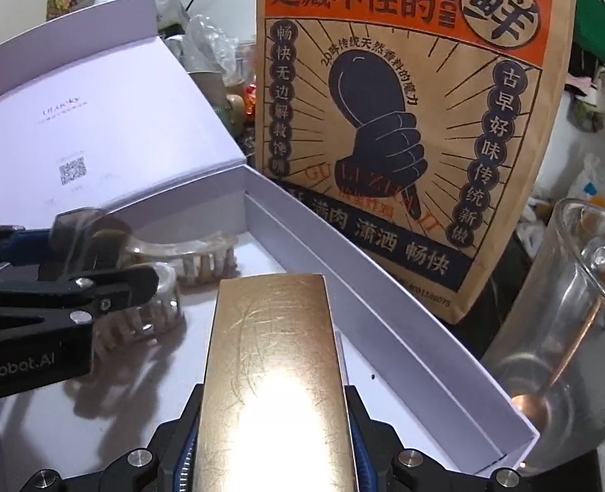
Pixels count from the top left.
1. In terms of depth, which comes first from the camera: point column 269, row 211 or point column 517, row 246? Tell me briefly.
Closer: point column 269, row 211
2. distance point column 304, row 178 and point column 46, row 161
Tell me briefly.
~7.1 in
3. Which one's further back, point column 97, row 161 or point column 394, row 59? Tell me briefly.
Point column 97, row 161 is more distant.
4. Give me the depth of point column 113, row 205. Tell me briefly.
Depth: 7.1 in.
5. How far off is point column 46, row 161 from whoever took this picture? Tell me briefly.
Roughly 7.2 in from the viewpoint.
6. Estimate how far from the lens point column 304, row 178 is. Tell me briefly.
7.9 in or so.
